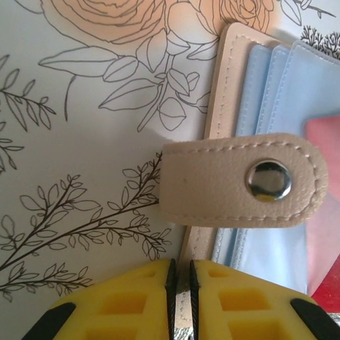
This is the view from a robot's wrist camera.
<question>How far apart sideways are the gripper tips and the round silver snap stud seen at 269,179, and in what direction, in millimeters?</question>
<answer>Right 17 millimeters</answer>
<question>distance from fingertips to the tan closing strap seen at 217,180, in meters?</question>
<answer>0.05 meters</answer>
